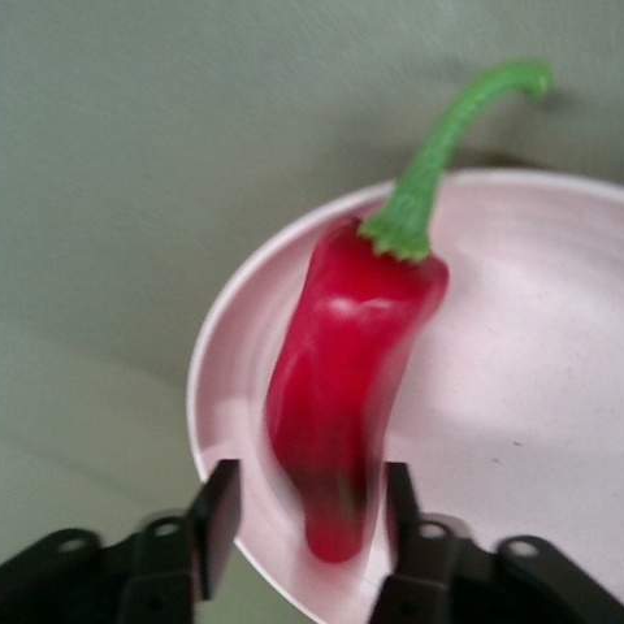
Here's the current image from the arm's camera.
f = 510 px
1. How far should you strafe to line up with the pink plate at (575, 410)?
Compared with the fingertips, the pink plate sits off to the side by 84mm to the right.
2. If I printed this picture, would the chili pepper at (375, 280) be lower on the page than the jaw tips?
No.
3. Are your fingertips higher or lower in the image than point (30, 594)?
The fingertips are higher in the image.
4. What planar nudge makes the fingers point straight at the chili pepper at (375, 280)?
Pointing the fingers straight at the chili pepper calls for a shift of 18mm to the right and 75mm up.
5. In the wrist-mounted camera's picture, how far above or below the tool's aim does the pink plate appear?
To line the gripper up with the pink plate in its own frame, it must move 33mm up.
